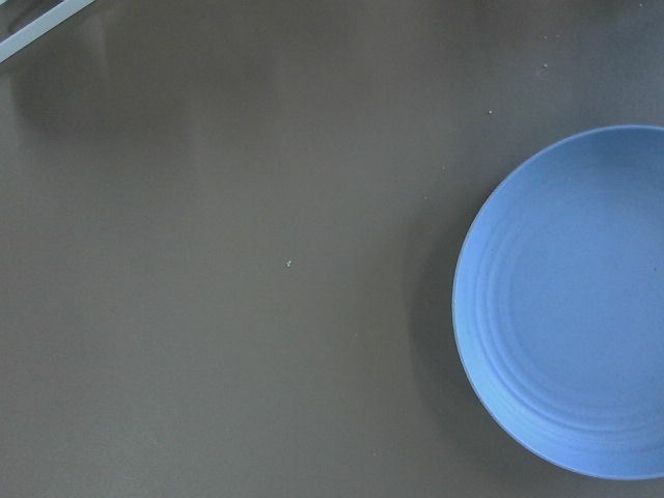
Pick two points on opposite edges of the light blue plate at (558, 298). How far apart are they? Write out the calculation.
Real size: about 20.5 cm
Edge pixels: (558, 142), (558, 464)
Size in the image = 464 - 142 = 322 px
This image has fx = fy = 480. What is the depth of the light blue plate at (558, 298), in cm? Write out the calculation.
Depth = focal length * real size / size in the image = 480 * 20.5 / 322 = 30.6 cm
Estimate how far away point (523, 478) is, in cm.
34.0
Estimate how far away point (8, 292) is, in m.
0.344
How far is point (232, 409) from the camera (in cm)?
34.3
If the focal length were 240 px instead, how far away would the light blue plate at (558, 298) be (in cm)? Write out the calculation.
Depth = focal length * real size / size in the image = 240 * 20.5 / 322 = 15.3 cm
